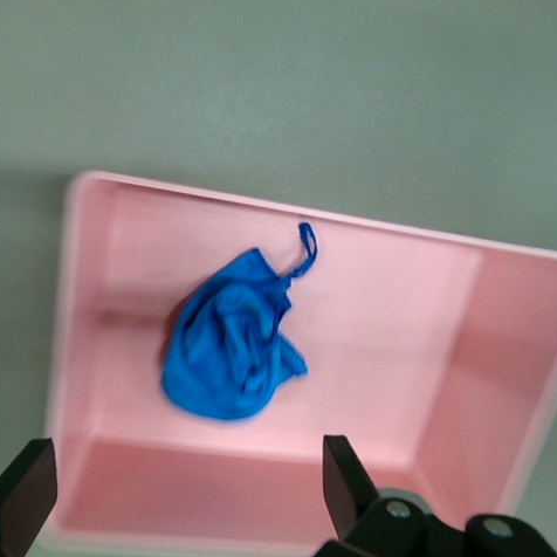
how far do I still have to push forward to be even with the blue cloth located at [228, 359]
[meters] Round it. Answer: Approximately 0.16 meters
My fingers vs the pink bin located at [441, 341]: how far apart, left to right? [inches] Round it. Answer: 8 inches right
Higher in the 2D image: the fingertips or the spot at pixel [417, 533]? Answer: The fingertips
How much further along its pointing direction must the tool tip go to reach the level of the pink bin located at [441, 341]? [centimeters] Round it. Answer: Approximately 21 centimeters
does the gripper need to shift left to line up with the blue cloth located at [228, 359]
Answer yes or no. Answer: No
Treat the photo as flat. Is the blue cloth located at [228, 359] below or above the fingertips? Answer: Above
